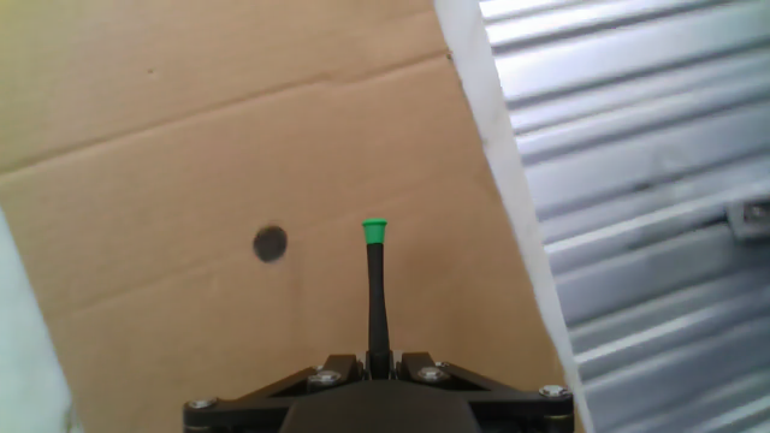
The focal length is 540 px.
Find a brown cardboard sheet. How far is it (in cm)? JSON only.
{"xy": [212, 119], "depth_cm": 33.4}
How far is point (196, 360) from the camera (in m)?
0.328
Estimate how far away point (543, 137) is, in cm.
39.2
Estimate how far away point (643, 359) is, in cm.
40.3
